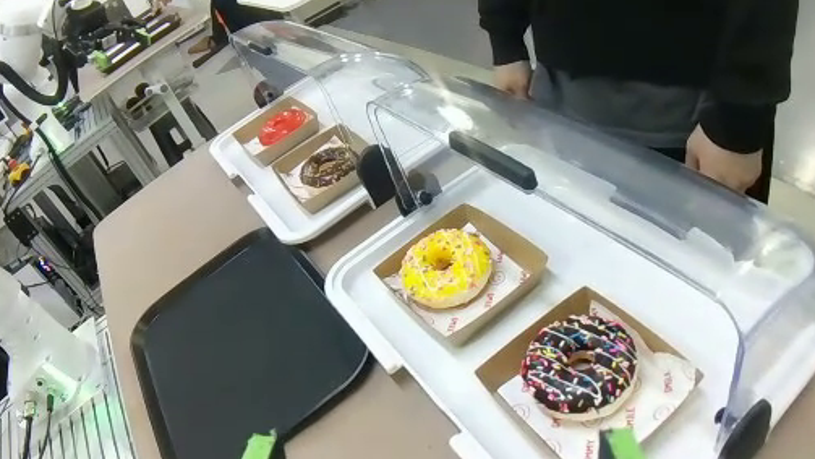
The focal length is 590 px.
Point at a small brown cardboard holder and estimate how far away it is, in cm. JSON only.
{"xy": [524, 260], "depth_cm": 57.0}
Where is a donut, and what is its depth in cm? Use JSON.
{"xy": [444, 271], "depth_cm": 57.6}
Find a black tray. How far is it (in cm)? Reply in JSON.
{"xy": [243, 349], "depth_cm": 65.7}
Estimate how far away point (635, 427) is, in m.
0.416
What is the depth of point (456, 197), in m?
0.684
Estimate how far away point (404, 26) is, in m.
3.584
